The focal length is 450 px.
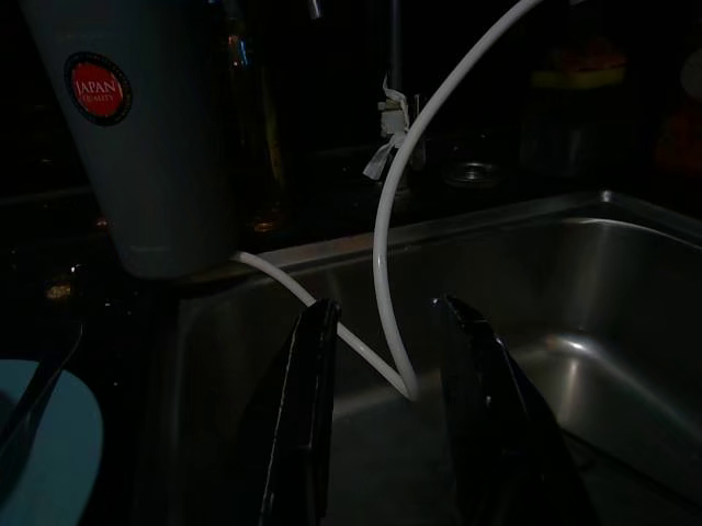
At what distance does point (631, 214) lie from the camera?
49.6 centimetres

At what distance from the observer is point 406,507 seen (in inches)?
15.80

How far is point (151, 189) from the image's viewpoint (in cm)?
32.4

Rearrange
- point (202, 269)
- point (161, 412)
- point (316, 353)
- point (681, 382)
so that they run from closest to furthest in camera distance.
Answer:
point (316, 353)
point (161, 412)
point (202, 269)
point (681, 382)

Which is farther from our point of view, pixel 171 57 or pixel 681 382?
pixel 681 382

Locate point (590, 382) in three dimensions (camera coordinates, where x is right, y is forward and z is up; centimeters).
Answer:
(26.6, 50.4, -14.4)

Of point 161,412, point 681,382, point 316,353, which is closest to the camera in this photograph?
point 316,353

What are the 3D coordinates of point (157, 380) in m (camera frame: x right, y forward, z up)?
(-0.125, 0.284, -0.080)

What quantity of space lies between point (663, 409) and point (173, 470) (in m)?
0.473

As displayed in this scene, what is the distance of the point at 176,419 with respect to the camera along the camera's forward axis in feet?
0.897

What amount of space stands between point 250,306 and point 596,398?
0.384 meters

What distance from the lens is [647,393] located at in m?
0.476

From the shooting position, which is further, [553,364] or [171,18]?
[553,364]

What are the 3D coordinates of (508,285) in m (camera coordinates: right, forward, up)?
(0.171, 0.499, -0.033)

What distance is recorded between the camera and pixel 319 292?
431 millimetres

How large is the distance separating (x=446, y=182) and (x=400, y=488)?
323 mm

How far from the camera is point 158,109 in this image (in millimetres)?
300

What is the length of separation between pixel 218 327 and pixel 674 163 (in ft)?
1.678

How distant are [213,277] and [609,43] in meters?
0.494

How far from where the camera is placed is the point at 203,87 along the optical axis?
0.322 m

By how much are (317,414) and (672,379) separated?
527 millimetres

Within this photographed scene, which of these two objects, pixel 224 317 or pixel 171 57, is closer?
pixel 171 57

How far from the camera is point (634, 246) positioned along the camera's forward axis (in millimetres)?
477
